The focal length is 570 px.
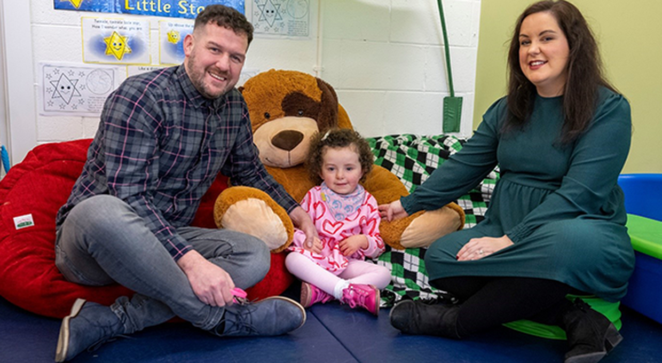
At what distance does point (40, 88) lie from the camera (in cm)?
197

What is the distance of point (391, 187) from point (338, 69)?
2.21 feet

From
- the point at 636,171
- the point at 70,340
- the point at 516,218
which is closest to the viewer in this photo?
the point at 70,340

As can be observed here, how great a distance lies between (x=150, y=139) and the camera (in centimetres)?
134

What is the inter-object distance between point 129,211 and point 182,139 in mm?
264

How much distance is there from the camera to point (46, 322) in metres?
1.45

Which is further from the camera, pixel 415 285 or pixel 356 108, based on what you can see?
pixel 356 108

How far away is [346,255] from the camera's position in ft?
5.77

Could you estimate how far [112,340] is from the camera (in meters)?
1.34

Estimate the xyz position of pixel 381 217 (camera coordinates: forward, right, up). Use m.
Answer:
(1.85, 0.17, -0.12)

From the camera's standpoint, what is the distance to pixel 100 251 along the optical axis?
123 centimetres

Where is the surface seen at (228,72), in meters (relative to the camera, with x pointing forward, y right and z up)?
(1.42, -0.26, 0.27)

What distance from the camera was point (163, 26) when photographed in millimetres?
2072

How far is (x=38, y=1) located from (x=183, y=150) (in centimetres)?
95

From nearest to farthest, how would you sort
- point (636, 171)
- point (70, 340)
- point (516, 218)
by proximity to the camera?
point (70, 340) → point (516, 218) → point (636, 171)

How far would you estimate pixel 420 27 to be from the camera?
250cm

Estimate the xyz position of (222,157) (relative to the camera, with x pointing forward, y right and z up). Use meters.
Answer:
(1.56, -0.30, 0.07)

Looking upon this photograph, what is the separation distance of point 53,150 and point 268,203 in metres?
0.68

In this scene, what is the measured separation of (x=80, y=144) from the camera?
1764mm

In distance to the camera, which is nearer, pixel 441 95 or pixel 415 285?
pixel 415 285

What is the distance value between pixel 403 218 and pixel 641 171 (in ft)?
3.58

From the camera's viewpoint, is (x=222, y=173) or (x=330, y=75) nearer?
(x=222, y=173)

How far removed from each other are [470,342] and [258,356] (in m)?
0.52
